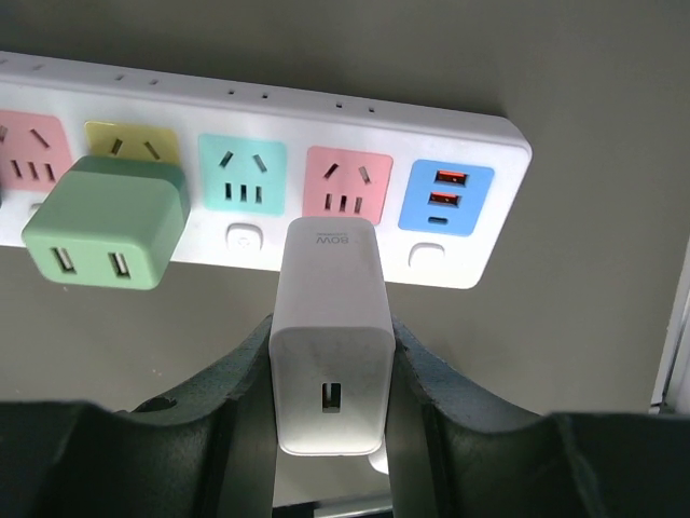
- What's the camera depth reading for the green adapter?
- ~14.1 cm
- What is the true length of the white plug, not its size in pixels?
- ~7.2 cm
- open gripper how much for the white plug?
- ~2.9 cm
